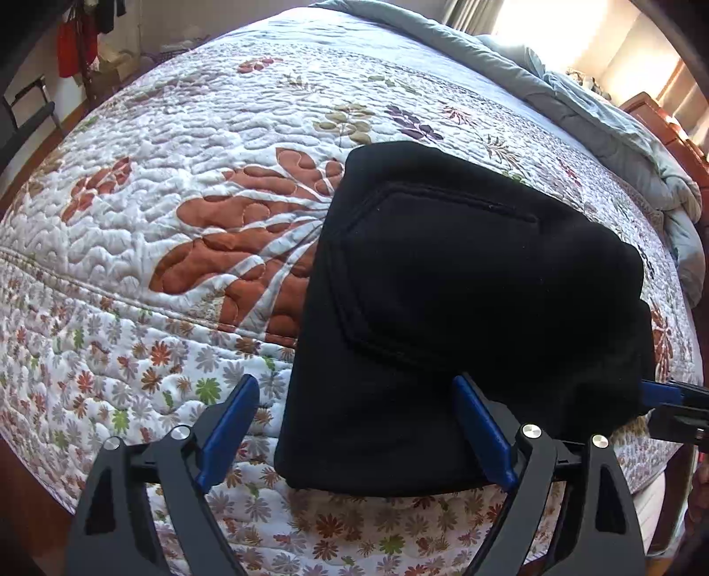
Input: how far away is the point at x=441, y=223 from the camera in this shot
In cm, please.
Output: That's 12.0 cm.
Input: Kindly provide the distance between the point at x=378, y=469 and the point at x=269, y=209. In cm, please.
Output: My estimate is 15.4 cm.
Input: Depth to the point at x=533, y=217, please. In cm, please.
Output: Maybe 12.5 cm.
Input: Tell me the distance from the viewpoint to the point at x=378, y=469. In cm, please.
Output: Around 9.4 cm.
